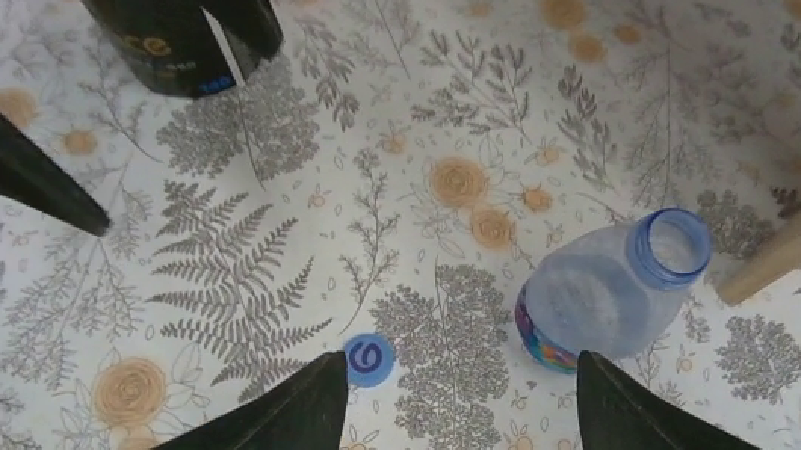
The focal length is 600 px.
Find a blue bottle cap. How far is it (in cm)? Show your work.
Pixel: (369, 352)
Edges: (368, 334), (368, 387)
Size in pixels = 387 - 334 = 53 px
Actual size ~ 3.1 cm
Distance = focal length * actual size / size in pixels = 600 * 3.1 / 53 = 35.1 cm
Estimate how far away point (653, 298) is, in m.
0.242
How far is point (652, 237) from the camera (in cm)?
22.7
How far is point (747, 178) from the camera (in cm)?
43.3
